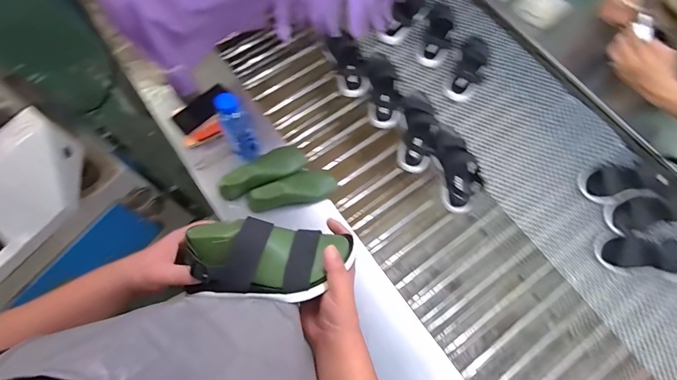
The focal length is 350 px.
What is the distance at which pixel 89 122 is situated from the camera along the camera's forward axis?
5.543 feet

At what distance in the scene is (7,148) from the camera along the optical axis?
0.67 meters

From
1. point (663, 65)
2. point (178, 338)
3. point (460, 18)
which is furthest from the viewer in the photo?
point (460, 18)

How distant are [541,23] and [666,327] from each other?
0.85 meters

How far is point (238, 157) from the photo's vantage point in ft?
2.85

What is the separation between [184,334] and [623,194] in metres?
1.02

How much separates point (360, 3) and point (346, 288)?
778 millimetres

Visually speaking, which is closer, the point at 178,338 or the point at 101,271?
the point at 178,338

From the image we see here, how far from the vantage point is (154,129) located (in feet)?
5.46

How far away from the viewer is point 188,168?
876 millimetres

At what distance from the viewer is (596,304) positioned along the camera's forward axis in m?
0.82

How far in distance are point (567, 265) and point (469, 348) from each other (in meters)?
0.33

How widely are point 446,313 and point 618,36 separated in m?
0.75

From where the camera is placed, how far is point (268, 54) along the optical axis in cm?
103.7

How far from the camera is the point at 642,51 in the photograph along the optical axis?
0.78m

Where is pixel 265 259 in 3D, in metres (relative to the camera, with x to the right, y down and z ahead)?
(-0.090, 0.086, 0.438)

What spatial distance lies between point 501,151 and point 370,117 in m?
0.37

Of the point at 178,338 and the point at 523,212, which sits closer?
the point at 178,338

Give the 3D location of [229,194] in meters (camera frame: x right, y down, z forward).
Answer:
(-0.251, 0.010, 0.812)

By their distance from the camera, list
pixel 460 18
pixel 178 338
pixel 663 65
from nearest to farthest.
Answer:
1. pixel 178 338
2. pixel 663 65
3. pixel 460 18

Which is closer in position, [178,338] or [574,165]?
[178,338]

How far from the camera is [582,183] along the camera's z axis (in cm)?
91.3

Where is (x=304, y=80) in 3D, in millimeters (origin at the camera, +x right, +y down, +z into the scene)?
(-104, -331, 1065)
